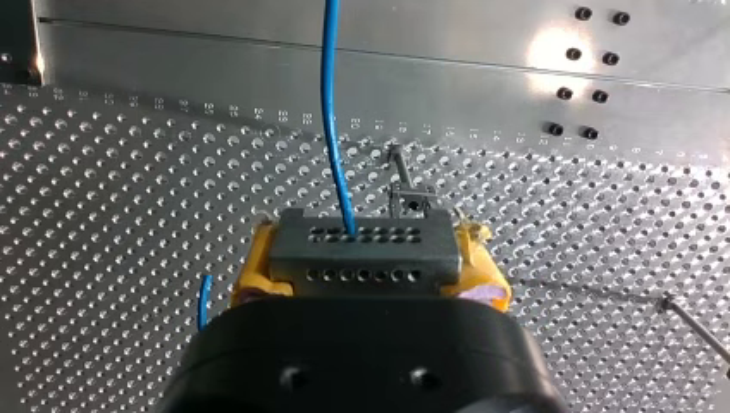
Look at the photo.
Checking: how far is the spot at (684,351) from my camera right now? I need it in mm. Just the number.

533

Report the point-to-point distance between the spot at (262,155) and the spot at (157,210). I need it in mm. Just the number.

113

The spot at (157,210) — depth? I need it in mm. Just the number.

479

What is the Euclidean distance between the spot at (684,351) and the spot at (138,367)? I need it in mm. Just the number.

563

What distance separates the spot at (61,131) from the spot at (178,64)? I need it in mm. Just the number.

123

At what distance from the camera does the spot at (708,343) appear? I need it in mm. Just the number.

477

